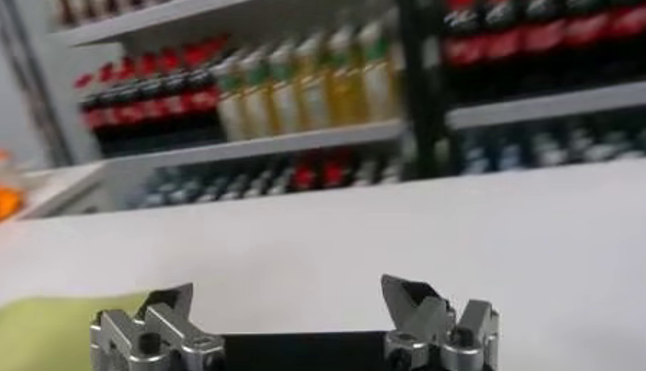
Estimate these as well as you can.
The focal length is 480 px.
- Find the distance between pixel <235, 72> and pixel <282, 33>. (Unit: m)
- Approx. 0.283 m.
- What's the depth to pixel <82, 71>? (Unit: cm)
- Approx. 182.3 cm.
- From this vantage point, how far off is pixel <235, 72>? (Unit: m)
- Approx. 1.156 m.
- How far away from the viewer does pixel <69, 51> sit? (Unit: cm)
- Approx. 182.4 cm.
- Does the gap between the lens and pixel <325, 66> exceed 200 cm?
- No.
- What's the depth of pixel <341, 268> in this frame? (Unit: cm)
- Approx. 46.0 cm.
